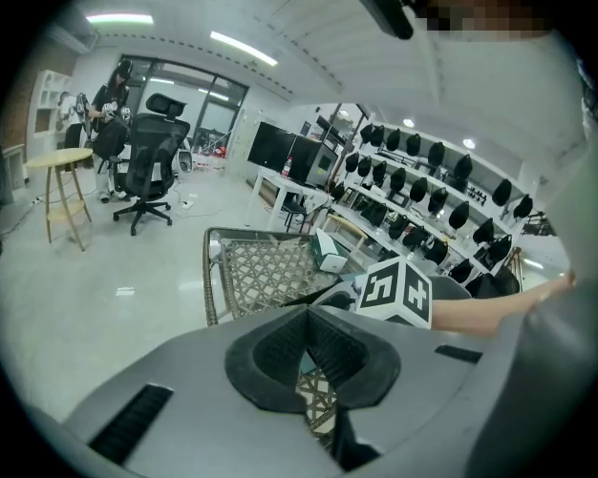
Question: Give a pixel on a small white carton, and its distance along the optical axis in metres. Answer 'N/A' if you can't see it.
Answer: (x=330, y=253), 0.48 m

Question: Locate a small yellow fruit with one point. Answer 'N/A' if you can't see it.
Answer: N/A

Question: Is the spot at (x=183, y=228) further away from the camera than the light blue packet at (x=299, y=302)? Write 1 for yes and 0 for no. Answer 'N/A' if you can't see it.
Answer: N/A

